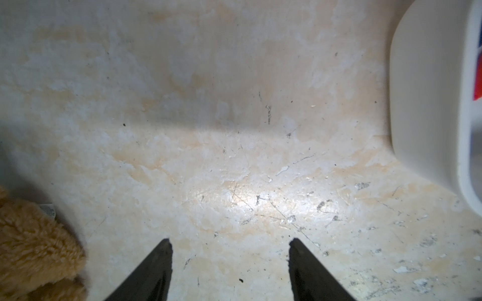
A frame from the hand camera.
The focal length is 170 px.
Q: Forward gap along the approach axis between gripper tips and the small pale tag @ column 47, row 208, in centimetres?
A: 8.6
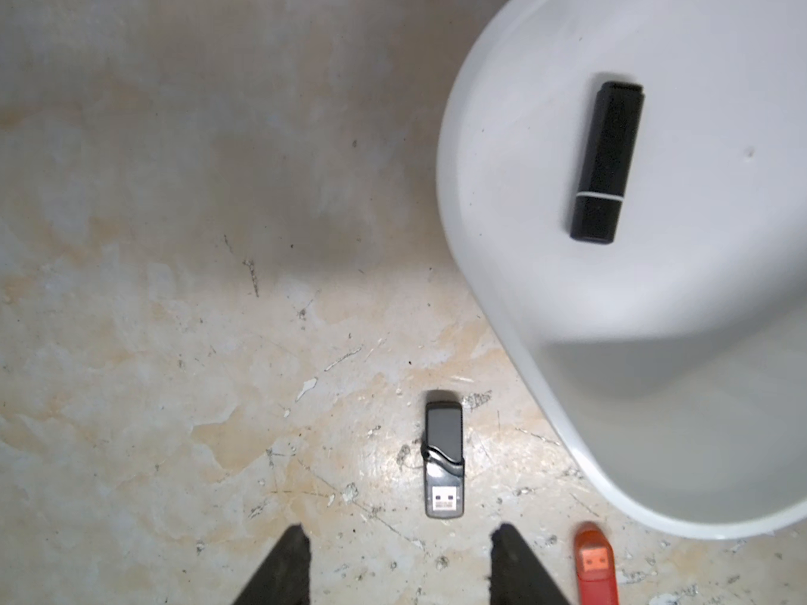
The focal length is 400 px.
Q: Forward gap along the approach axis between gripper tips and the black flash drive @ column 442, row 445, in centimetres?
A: 7.9
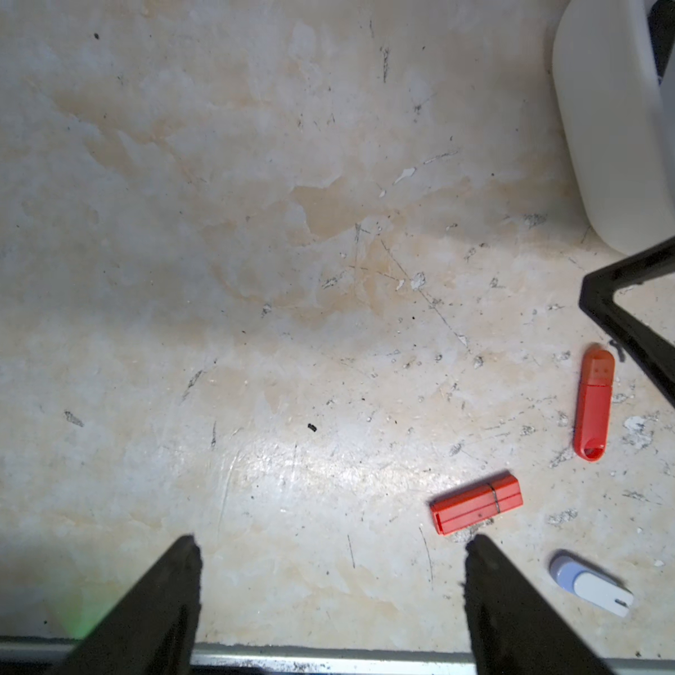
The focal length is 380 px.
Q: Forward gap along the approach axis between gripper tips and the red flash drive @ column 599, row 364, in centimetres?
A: 13.3
